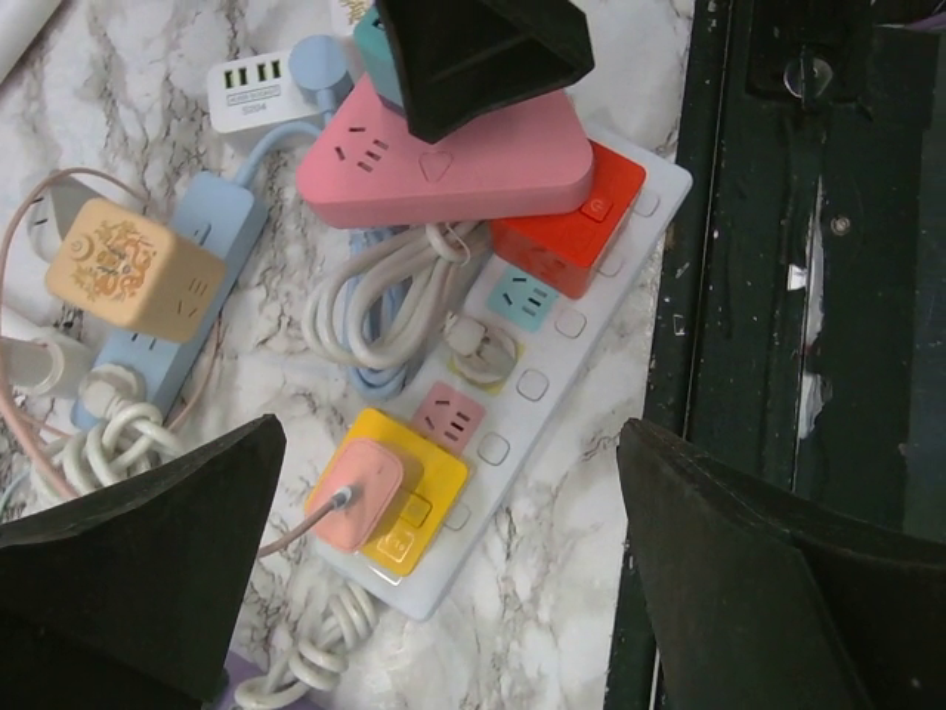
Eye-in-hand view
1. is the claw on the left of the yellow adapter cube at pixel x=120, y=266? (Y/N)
N
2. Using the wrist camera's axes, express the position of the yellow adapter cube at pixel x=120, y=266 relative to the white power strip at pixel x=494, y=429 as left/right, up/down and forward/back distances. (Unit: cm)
19.0 centimetres left / 8.6 centimetres up / 3.4 centimetres back
